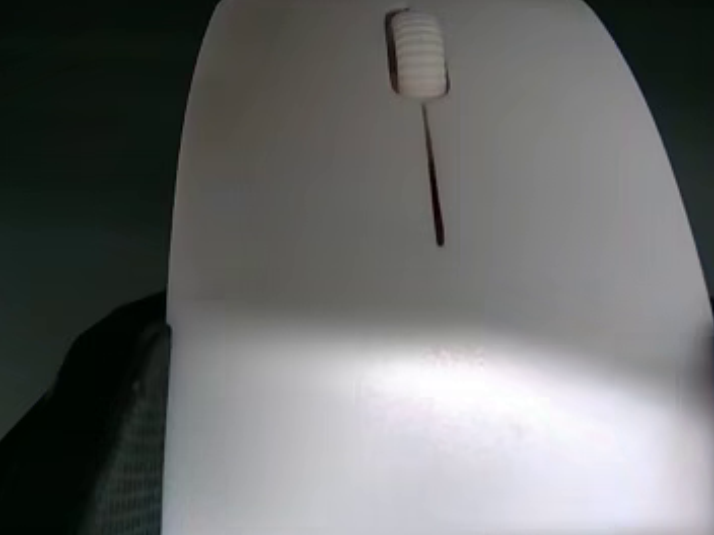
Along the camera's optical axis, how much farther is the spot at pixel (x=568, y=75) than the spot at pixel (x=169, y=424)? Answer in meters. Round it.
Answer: Approx. 0.02 m
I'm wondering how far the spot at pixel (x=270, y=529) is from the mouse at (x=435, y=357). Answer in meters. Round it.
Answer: Approx. 0.02 m
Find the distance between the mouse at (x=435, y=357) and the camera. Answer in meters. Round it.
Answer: Approx. 0.08 m
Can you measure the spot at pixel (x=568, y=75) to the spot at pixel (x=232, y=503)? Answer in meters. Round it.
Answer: Approx. 0.06 m
